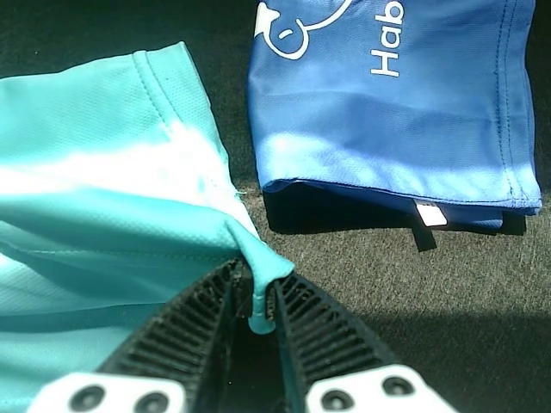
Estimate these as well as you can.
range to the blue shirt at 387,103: 23 centimeters
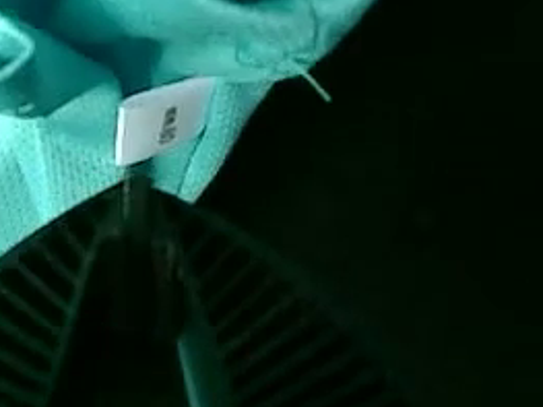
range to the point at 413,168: 20 centimeters
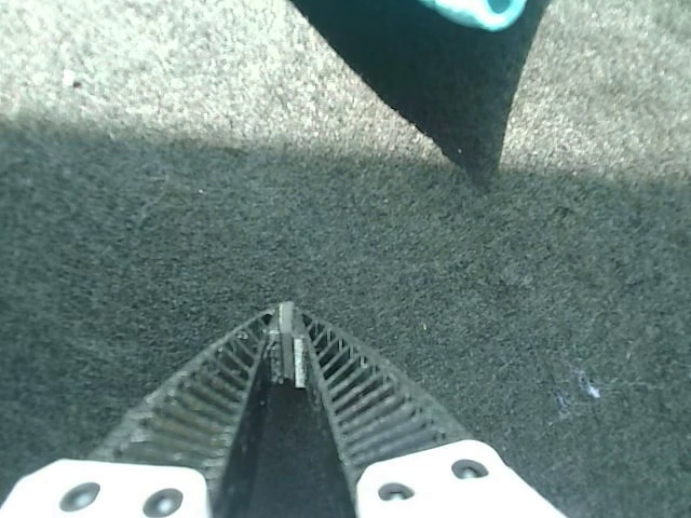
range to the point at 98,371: 14 centimeters
